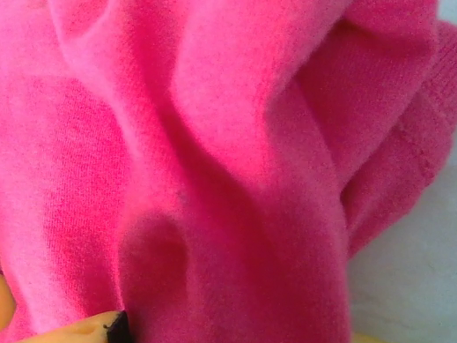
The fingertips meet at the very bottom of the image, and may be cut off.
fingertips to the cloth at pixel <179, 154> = 5 cm.
